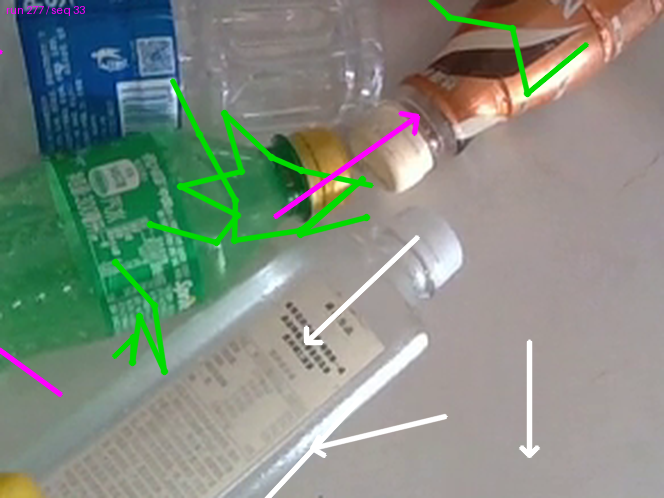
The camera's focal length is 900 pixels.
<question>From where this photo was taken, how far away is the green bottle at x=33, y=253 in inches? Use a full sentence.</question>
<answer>The distance between the lens and the green bottle at x=33, y=253 is 10.5 inches.</answer>
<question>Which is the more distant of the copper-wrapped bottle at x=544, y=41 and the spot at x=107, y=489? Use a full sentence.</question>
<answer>Out of the copper-wrapped bottle at x=544, y=41 and the spot at x=107, y=489, the one further from the camera is the copper-wrapped bottle at x=544, y=41.</answer>
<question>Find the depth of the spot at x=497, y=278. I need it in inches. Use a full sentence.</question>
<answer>The depth of the spot at x=497, y=278 is 14.1 inches.</answer>
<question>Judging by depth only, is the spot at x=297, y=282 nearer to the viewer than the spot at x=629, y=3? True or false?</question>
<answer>True</answer>
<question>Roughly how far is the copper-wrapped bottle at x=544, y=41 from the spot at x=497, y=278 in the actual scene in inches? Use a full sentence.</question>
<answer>The 3D distance between the copper-wrapped bottle at x=544, y=41 and the spot at x=497, y=278 comes to 3.8 inches.</answer>
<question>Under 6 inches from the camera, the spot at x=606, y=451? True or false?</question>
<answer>False</answer>
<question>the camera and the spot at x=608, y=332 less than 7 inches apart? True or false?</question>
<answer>False</answer>
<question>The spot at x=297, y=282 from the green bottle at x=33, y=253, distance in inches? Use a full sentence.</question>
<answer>The green bottle at x=33, y=253 lies at a distance from the spot at x=297, y=282 of about 3.0 inches.</answer>
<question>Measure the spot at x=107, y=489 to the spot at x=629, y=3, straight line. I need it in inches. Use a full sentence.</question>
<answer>Between the spot at x=107, y=489 and the spot at x=629, y=3, the distance is 10.2 inches.</answer>
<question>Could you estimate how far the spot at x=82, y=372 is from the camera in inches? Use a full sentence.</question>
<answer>Looking through the camera, the spot at x=82, y=372 is about 12.5 inches away.</answer>
